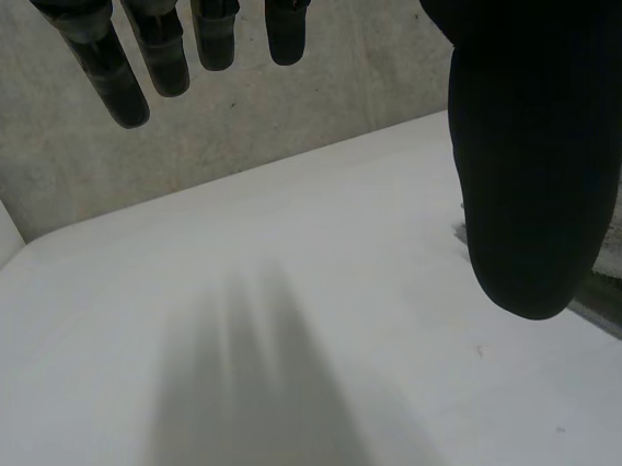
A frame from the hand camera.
whats closer to the camera the spot at x=304, y=315 or the spot at x=47, y=82
The spot at x=304, y=315.
Would you say the spot at x=439, y=395 or the spot at x=47, y=89 is farther from the camera?
The spot at x=47, y=89.
i need the depth for the spot at x=346, y=459
Measure in mm. A rough figure will do. Say it as you would aloud.
One hundred seventy-two millimetres.
How long would a straight line from the spot at x=346, y=459 to the spot at x=304, y=315 be, in mm? A rough figure will do. Say it as you would aloud.
One hundred seven millimetres.
how far the spot at x=16, y=397 from the spot at x=439, y=395
Measure in mm. A rough figure will do. Say it as you would aloud.
Two hundred fifty-two millimetres.
Compare the depth of the spot at x=16, y=397 and the spot at x=530, y=387; which is closer to the camera?
The spot at x=530, y=387.
